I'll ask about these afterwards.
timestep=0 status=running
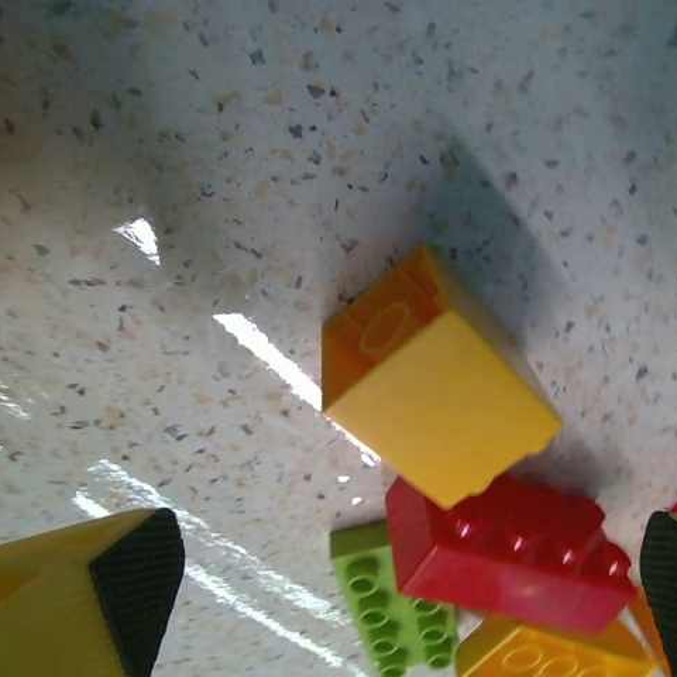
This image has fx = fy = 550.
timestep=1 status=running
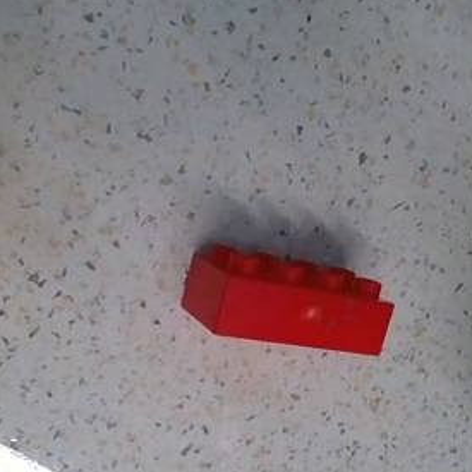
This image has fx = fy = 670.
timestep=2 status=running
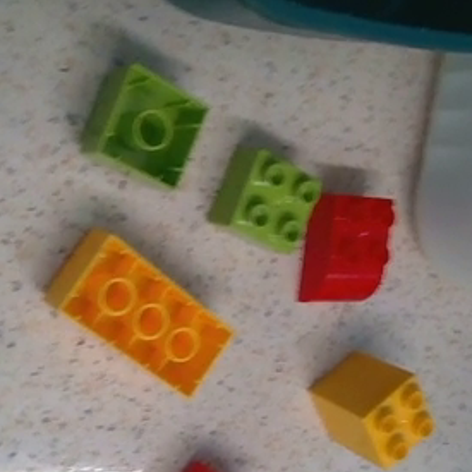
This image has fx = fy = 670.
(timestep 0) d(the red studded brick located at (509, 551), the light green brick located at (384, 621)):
6 cm
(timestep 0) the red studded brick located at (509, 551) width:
3 cm
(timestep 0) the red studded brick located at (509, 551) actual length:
6 cm
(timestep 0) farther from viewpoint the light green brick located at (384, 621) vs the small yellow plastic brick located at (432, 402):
the light green brick
